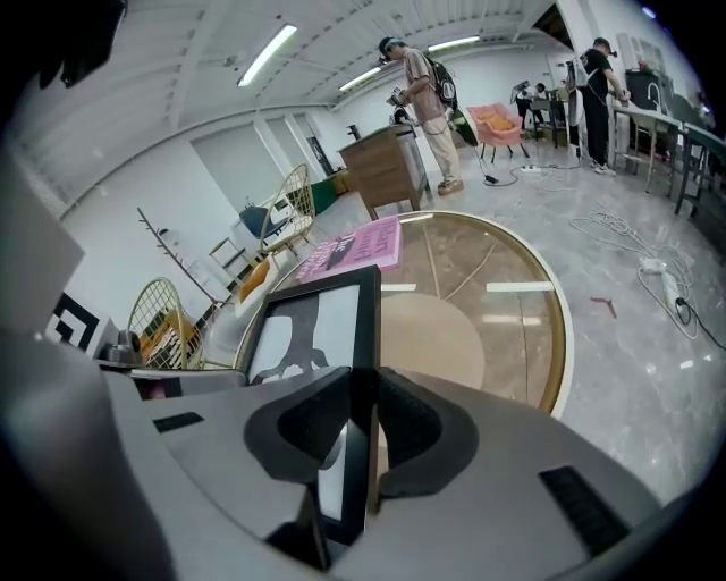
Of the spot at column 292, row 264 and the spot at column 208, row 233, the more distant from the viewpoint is the spot at column 208, row 233.
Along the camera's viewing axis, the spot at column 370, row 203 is 1.39m out.
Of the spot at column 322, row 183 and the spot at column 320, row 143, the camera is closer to the spot at column 322, row 183.
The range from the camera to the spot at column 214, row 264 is 2.25m.
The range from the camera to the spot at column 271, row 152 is 2.98m.
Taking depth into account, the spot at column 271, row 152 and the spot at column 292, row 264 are 3.68m apart.
